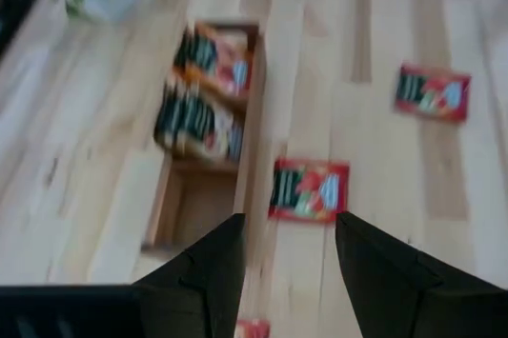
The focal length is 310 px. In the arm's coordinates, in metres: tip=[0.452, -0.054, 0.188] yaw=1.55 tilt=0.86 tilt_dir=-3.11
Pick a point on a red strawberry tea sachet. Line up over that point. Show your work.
Red strawberry tea sachet: pixel (311, 181)
Going straight down, the gripper lands at: (288, 297)
Offset right in the picture ~ 0.026 m
Offset up in the picture ~ 0.107 m
Picture right, in the arm's axes = (cos(yaw), sin(yaw)) = (cos(1.55), sin(1.55)) = (0.021, 1.000)
Picture up, in the arm's axes = (-sin(yaw), cos(yaw)) = (-1.000, 0.021)
Move = offset right * picture right + offset up * picture up = 0.026 * (0.021, 1.000) + 0.107 * (-1.000, 0.021) = (-0.106, 0.028) m
Goal = tip + move = (0.452, -0.054) + (-0.106, 0.028) = (0.346, -0.026) m
Length of the move = sqrt((-0.106)**2 + 0.028**2) = 0.110 m
Lined up before the move (within 0.02 m)? 0.110 >= 0.02, so no
